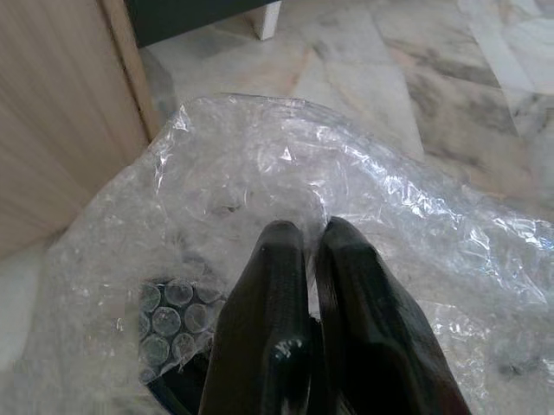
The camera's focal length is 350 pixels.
Judging by eye, the surface at [248, 203] is 112 mm from the camera.
From where the picture was taken, the surface at [265, 125] is about 118 mm away.
The real-world distance between the surface at [501, 180] and the surface at [409, 205] is approximately 983 mm.
